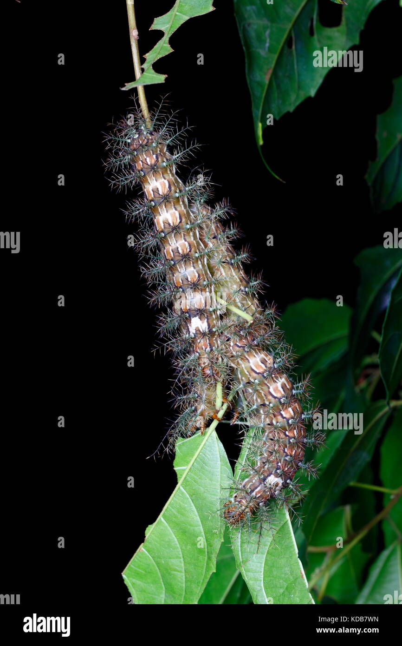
Could you estimate how far the green leaf seen at 183,528 is from the camera? A rough figure will do.
Approximately 19 cm.
Checking: how far is the surface at 254,372 from my camera right now? A rough figure will do.
Approximately 19 cm.
Give me the range from the camera to the surface at 175,264. A rough figure will do.
Around 19 cm.
